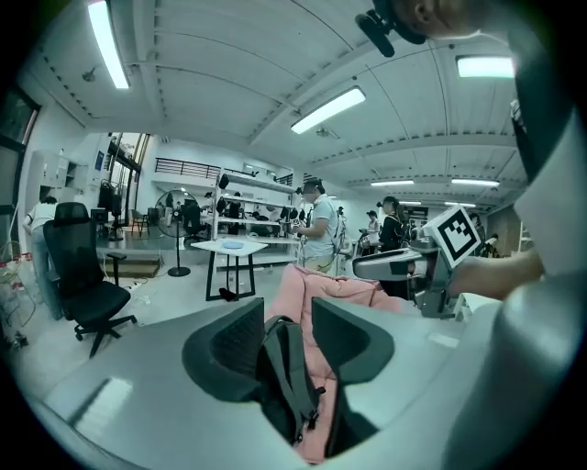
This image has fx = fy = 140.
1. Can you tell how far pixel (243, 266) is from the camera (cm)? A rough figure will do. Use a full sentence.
From the lens, pixel (243, 266) is about 282 centimeters away.
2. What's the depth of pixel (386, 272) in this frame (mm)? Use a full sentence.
From the viewpoint of this photo, pixel (386, 272) is 164 millimeters away.
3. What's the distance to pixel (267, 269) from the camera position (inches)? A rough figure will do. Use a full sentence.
The range from the camera to pixel (267, 269) is 117 inches.
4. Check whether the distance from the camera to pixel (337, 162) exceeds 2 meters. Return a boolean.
True
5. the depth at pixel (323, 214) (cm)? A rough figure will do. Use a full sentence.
The estimated depth of pixel (323, 214) from the camera is 124 centimeters.
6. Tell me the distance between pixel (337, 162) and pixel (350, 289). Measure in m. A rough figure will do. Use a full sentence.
Measured point to point, pixel (337, 162) and pixel (350, 289) are 3.53 meters apart.
